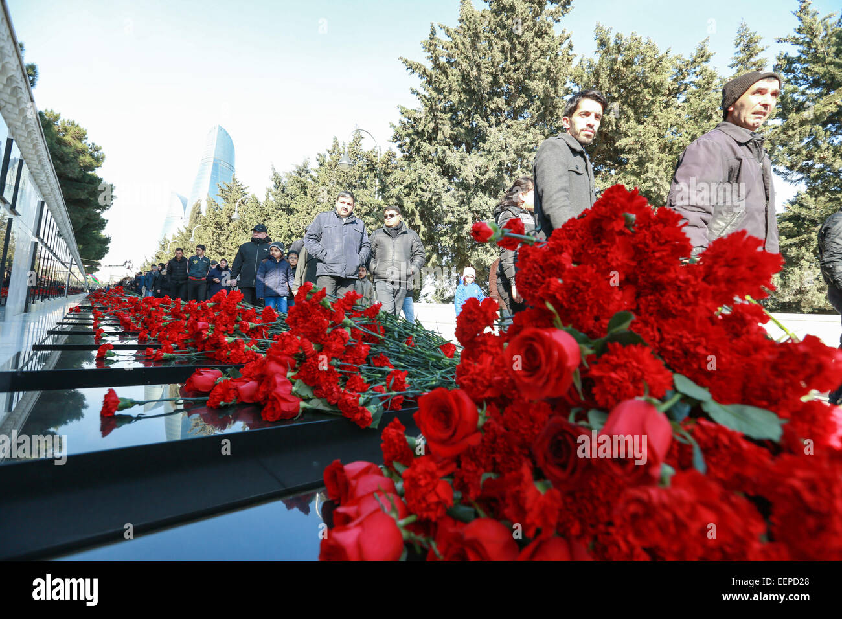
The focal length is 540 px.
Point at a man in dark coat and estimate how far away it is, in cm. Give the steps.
Pixel: (731, 168)
Edges: (701, 252), (754, 70)
Span in the image = sqrt((754 - 701)^2 + (252 - 70)^2) = 190 px
True span ≈ 78.6 cm
Depth = focal length * true span / span in the image = 540 * 78.6 / 190 = 223.4 cm
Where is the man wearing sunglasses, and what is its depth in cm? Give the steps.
Pixel: (395, 260)
Edges: (393, 314), (396, 206)
Span in the image = sqrt((396 - 393)^2 + (314 - 206)^2) = 108 px
True span ≈ 99.8 cm
Depth = focal length * true span / span in the image = 540 * 99.8 / 108 = 499.0 cm
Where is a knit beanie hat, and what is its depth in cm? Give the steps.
Pixel: (743, 86)
Edges: (723, 97), (773, 70)
Span in the image = sqrt((773 - 723)^2 + (97 - 70)^2) = 57 px
True span ≈ 24.2 cm
Depth = focal length * true span / span in the image = 540 * 24.2 / 57 = 229.3 cm
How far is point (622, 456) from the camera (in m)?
0.847
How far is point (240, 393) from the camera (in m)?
1.949
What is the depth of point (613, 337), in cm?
95.9
